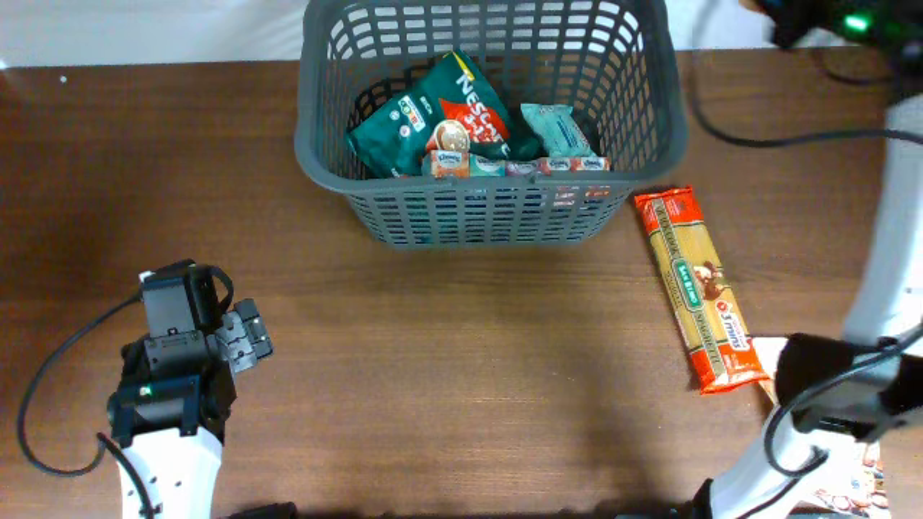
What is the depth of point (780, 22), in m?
0.582
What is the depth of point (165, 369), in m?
0.528
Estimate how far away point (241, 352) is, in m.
0.700
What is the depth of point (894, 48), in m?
0.477
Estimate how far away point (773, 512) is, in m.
0.629
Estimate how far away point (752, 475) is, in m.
0.623
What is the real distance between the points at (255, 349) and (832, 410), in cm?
55.8
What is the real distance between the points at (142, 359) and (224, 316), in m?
0.094
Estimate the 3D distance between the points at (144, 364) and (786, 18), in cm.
69.2
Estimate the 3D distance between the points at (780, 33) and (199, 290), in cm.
55.7
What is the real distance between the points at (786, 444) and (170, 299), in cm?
53.9
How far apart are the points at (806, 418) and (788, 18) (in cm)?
34.3
